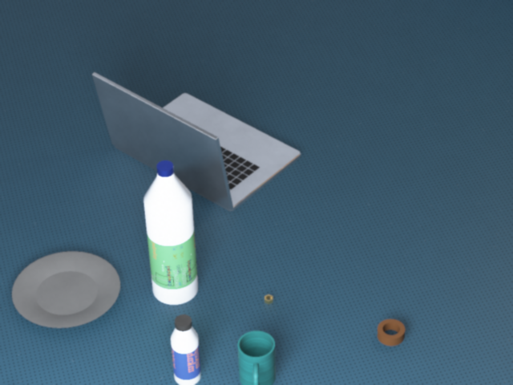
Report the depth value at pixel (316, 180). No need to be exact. approximately 3.1 metres
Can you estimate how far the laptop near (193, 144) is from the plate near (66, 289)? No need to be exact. approximately 0.4 metres
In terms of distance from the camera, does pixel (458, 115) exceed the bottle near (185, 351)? yes
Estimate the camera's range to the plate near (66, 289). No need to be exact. approximately 2.9 metres
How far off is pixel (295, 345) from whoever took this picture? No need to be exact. approximately 2.8 metres
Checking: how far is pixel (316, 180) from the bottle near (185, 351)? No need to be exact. approximately 0.6 metres
